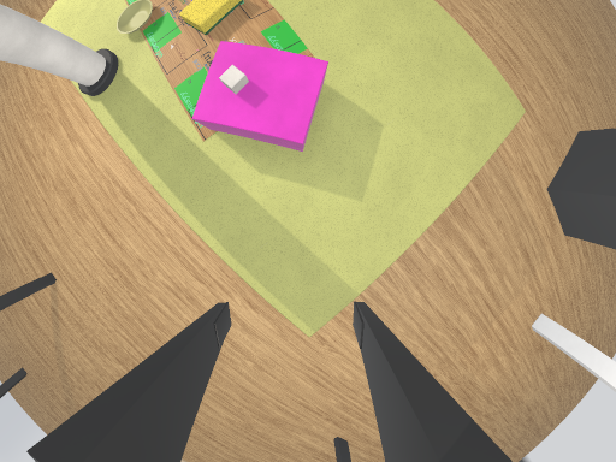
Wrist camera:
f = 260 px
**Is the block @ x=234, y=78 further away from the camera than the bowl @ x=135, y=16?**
No

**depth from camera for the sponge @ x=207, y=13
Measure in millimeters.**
Approximately 280 mm

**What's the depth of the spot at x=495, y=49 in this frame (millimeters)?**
Approximately 892 mm

